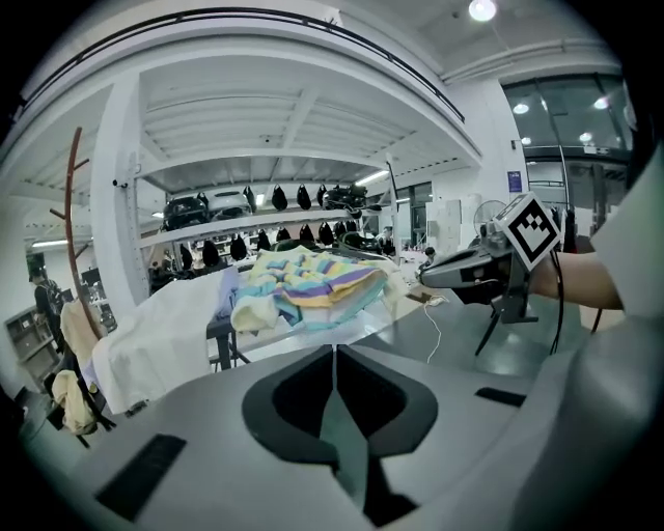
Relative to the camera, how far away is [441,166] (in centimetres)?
329.9

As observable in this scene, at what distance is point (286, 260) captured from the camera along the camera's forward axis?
61.1cm

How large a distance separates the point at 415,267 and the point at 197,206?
4.652 m

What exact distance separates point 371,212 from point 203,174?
4.399ft

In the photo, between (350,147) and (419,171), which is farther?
(419,171)

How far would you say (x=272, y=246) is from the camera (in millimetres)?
1179

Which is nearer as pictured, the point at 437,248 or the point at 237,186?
the point at 237,186

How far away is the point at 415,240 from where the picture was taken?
493.6cm

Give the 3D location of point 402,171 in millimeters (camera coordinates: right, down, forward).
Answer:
(2171, -2911, 4132)

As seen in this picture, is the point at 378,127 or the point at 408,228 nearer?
the point at 378,127

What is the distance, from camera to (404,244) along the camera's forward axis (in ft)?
17.410

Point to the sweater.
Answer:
(306,286)

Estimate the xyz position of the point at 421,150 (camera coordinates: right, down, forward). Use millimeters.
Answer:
(1999, -2556, 2711)

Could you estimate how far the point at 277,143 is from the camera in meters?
2.179

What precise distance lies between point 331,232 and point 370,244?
0.544 metres

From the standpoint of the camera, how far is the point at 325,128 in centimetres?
199.0

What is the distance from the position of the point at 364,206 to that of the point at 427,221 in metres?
3.530

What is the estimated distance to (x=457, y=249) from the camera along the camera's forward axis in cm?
320.2
